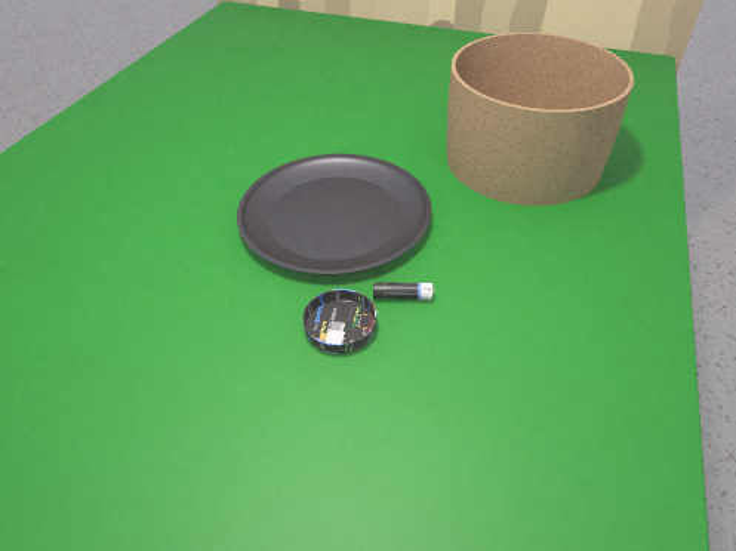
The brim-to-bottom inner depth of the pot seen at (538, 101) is 10cm.
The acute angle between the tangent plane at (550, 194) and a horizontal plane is 86°.
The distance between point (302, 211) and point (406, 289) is 15cm.
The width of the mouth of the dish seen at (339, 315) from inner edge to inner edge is 6cm.
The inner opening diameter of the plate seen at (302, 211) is 18cm.
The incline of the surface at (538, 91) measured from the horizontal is 88°.
